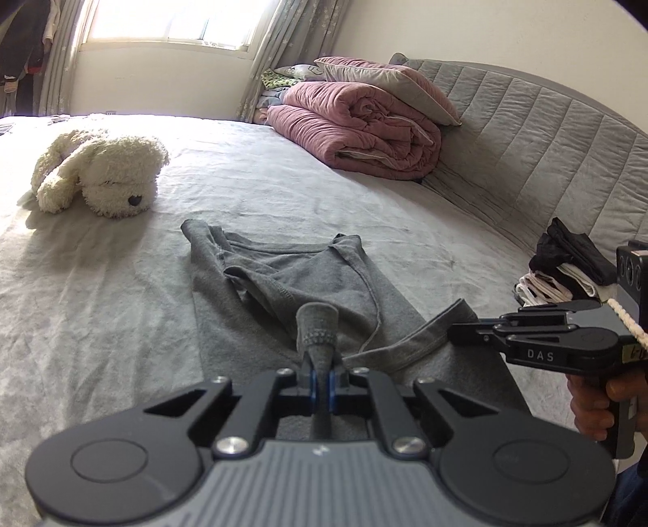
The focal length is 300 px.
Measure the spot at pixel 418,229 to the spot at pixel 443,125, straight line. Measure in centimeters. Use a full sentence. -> The distance from the spot at pixel 418,229 to the spot at pixel 443,125 is 76.4 cm.
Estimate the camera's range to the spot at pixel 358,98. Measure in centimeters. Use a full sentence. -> Looking through the camera, the spot at pixel 358,98 is about 86.2 cm away.
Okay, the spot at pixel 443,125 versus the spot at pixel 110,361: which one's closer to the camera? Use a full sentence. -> Measured from the camera, the closer of the spot at pixel 443,125 and the spot at pixel 110,361 is the spot at pixel 110,361.
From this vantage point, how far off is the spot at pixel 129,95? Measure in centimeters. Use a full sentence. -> From where the picture was taken, the spot at pixel 129,95 is about 160.7 cm away.
